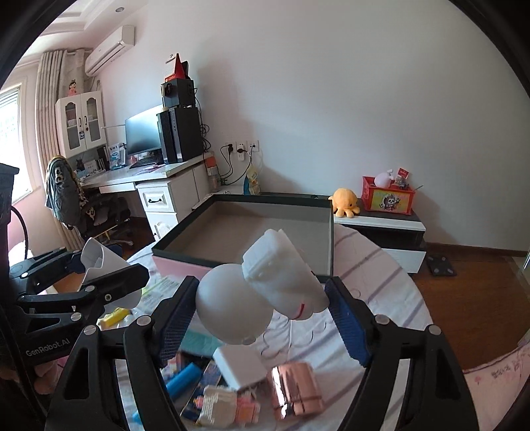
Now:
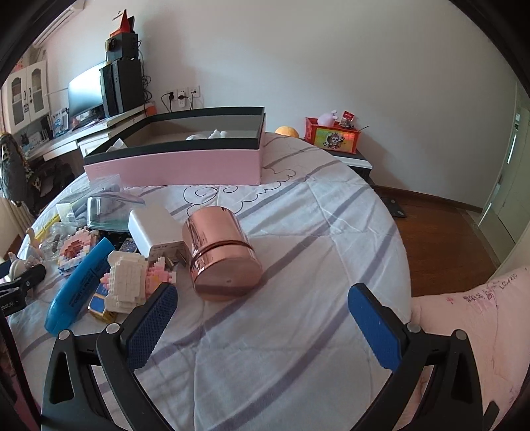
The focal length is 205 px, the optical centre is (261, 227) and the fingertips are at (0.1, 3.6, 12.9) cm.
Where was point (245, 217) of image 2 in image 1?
[314, 351]
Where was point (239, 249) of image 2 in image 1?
[313, 404]
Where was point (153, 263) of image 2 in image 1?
[240, 394]
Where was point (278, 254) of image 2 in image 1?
[338, 387]
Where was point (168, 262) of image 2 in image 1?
[252, 395]
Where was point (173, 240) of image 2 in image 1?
[257, 378]
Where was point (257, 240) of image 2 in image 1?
[323, 375]
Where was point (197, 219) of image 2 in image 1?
[284, 375]
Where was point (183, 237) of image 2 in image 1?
[266, 376]
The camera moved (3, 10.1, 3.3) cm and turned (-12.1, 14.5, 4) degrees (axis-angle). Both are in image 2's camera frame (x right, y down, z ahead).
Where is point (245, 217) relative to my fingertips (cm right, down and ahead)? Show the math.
In image 1: (314, 351)
Lens distortion: too large to triangulate
Estimated depth ≈ 19.7 cm
Right of the camera = (x - centre x) * depth / focal length = (245 - 261) * 19.7 / 205 = -1.5 cm
Down from the camera = (y - centre y) * depth / focal length = (217 - 227) * 19.7 / 205 = -1.0 cm
From the fingertips = (right, down, depth) - fingertips = (-1.5, -1.0, 19.7) - (0.1, 3.6, 12.9) = (-1.6, -4.6, 6.8) cm
Between the fingers? no
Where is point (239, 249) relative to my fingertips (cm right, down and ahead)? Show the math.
In image 1: (313, 404)
Lens distortion: too large to triangulate
Estimated depth ≈ 12.0 cm
Right of the camera = (x - centre x) * depth / focal length = (239 - 261) * 12.0 / 205 = -1.3 cm
Down from the camera = (y - centre y) * depth / focal length = (249 - 227) * 12.0 / 205 = 1.3 cm
From the fingertips = (right, down, depth) - fingertips = (-1.3, 1.3, 12.0) - (0.1, 3.6, 12.9) = (-1.4, -2.3, -0.9) cm
Between the fingers? no
